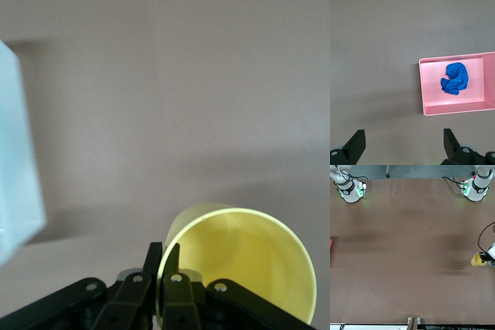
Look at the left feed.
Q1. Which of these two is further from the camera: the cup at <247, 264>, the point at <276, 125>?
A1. point at <276, 125>

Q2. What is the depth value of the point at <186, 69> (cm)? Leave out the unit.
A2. 33.7

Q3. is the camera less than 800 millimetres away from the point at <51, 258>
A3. yep

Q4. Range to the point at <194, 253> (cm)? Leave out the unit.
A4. 20.5

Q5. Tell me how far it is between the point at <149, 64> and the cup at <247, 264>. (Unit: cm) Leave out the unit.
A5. 26.0

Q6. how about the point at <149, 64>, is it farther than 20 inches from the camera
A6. nope

